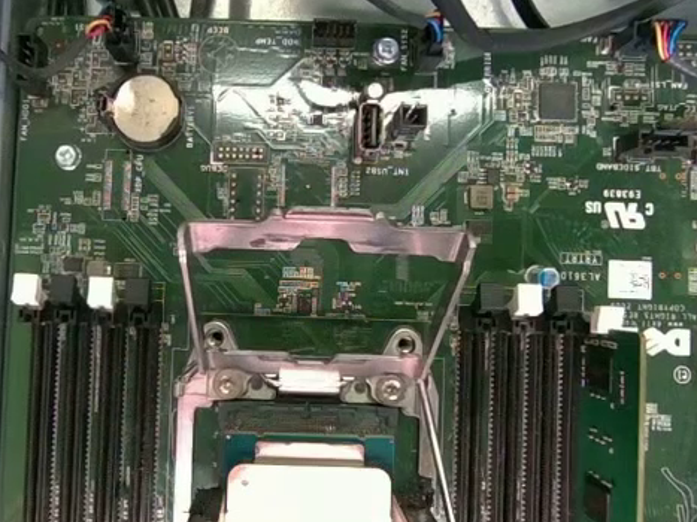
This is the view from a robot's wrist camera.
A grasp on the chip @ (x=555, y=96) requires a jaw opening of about 1.2 centimetres.
